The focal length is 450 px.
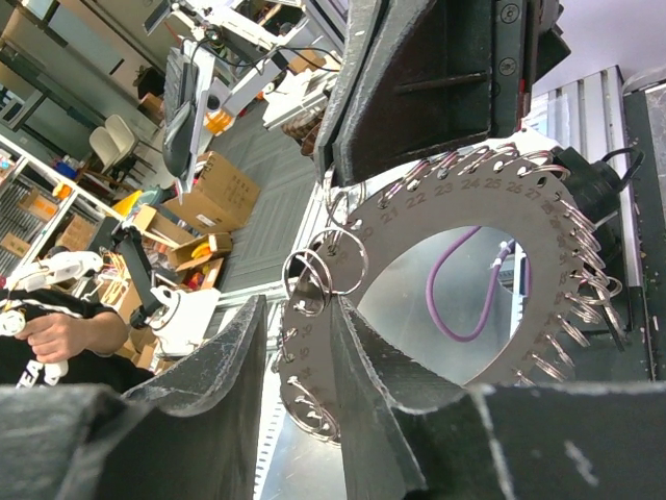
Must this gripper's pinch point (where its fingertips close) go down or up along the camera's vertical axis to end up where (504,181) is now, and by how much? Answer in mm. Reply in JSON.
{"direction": "up", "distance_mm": 41}

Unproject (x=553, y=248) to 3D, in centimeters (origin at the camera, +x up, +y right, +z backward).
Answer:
(0.1, 7.9, -16.6)

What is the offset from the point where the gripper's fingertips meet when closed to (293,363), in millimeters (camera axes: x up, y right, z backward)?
(-22, -2, -8)

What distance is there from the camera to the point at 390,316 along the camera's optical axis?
66.6 centimetres

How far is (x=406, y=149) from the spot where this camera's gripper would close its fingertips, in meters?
0.065

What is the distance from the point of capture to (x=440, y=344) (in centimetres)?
58.4

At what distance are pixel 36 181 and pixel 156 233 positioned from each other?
3.643 feet

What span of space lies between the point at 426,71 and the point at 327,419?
133mm

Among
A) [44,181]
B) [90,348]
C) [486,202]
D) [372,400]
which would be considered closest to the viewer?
[372,400]

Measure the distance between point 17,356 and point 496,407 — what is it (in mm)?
1034

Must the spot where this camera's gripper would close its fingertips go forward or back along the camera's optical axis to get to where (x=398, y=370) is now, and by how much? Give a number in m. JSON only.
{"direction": "back", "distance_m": 0.063}

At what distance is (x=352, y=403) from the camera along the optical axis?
0.276 ft

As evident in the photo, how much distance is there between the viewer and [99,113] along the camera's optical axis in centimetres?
535.7

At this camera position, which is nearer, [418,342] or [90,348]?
[418,342]

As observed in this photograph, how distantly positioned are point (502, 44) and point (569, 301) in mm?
99

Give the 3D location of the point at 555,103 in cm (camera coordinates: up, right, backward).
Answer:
(22.1, 33.4, -69.6)

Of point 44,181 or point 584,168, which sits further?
point 44,181

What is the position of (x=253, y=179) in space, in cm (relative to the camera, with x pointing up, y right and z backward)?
(54.7, -62.3, -347.1)

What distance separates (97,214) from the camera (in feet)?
11.362

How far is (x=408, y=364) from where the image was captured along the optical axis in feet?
0.296

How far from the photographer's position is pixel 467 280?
2.015 feet

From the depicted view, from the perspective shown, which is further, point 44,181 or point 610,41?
point 44,181

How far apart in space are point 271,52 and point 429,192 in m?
0.647

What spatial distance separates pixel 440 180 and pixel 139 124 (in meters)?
6.369

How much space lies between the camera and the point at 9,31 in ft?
15.524

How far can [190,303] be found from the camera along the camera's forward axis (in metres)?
0.960

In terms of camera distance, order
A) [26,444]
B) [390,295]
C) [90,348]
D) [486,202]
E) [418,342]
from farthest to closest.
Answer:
[90,348]
[390,295]
[418,342]
[486,202]
[26,444]
